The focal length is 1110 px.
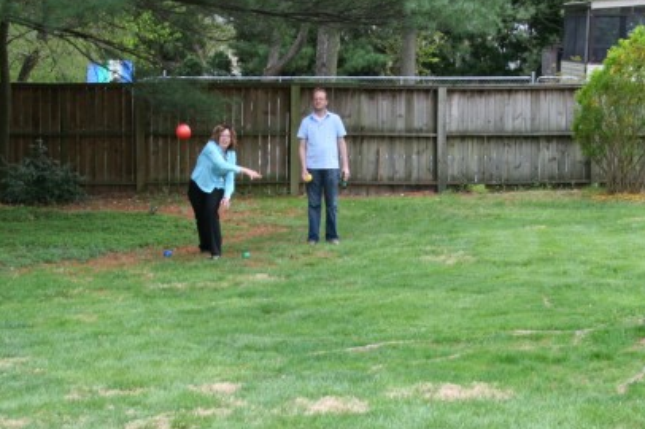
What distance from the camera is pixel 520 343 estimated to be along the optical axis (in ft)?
25.3

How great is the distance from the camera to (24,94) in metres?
19.6

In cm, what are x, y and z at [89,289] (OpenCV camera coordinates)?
(-225, 73, 1084)

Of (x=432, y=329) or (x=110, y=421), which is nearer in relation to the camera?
(x=110, y=421)

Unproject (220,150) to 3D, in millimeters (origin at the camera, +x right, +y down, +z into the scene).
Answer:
(-1139, -714, 12512)

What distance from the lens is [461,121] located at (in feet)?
65.1

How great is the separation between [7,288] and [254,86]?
942 cm

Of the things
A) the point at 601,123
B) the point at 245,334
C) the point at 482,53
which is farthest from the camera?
the point at 482,53

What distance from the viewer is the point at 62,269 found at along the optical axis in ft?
39.9

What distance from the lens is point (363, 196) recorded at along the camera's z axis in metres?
19.7

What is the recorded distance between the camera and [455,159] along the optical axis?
1988 centimetres

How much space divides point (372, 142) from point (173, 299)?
10.2m

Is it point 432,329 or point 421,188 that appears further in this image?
point 421,188

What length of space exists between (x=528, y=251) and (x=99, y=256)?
4.96 m

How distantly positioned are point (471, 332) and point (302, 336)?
128 cm

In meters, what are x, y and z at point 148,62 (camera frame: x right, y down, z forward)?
(-2.67, -2.33, 17.41)

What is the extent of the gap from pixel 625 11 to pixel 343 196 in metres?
11.0

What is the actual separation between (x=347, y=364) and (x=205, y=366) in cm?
95

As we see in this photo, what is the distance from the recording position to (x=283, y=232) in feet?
48.4

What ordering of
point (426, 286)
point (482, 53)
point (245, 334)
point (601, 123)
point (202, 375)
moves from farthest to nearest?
point (482, 53), point (601, 123), point (426, 286), point (245, 334), point (202, 375)

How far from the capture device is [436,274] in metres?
10.9

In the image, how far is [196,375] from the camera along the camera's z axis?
283 inches

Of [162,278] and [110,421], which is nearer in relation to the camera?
[110,421]
